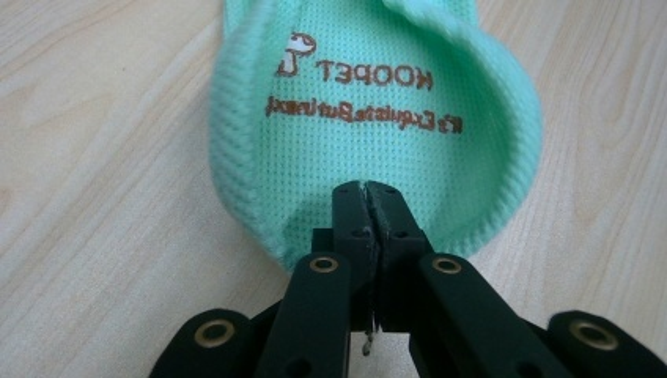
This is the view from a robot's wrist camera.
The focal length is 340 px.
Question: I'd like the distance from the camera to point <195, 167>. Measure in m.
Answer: About 0.11 m from the camera.

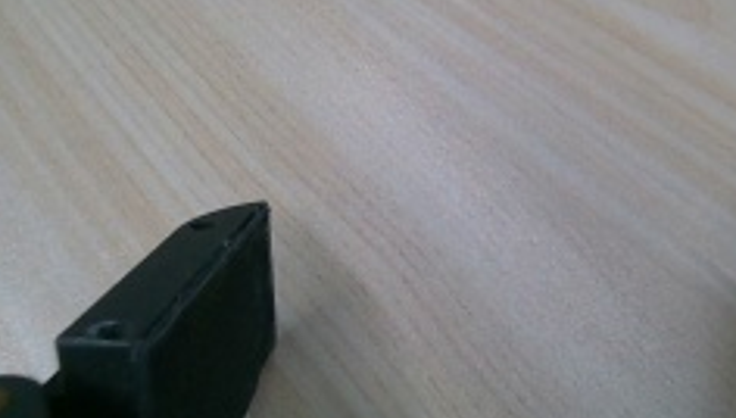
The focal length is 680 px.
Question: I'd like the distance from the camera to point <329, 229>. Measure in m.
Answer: About 0.11 m from the camera.

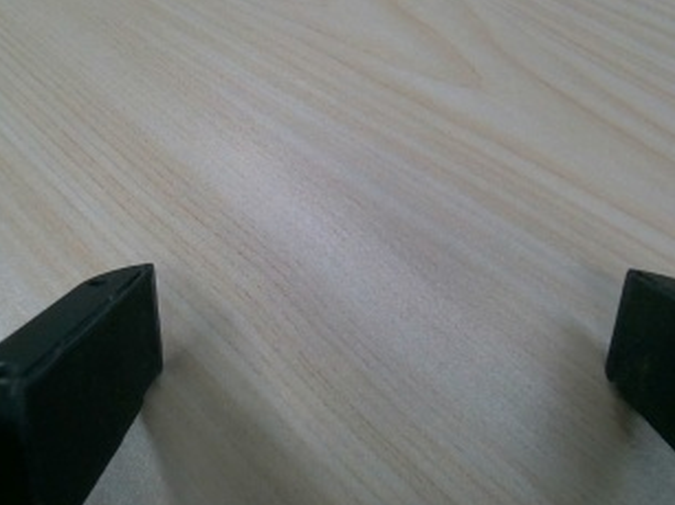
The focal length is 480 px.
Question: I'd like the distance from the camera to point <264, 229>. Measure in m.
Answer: About 0.11 m from the camera.

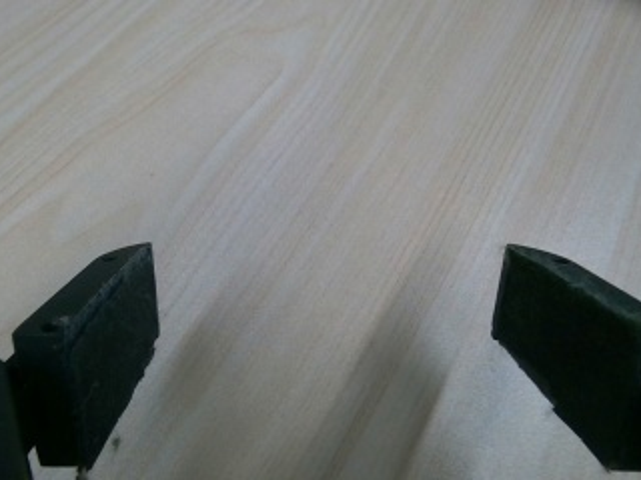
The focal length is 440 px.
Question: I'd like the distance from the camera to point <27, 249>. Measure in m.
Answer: About 0.12 m from the camera.

